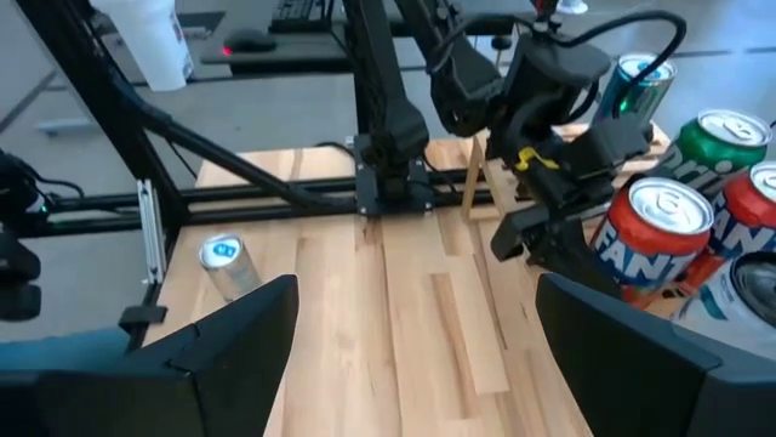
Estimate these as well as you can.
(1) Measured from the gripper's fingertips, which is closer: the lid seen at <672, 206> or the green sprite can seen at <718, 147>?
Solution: The lid.
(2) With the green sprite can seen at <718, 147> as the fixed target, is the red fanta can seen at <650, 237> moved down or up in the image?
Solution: Up.
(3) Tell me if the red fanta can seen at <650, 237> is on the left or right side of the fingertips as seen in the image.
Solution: Right.
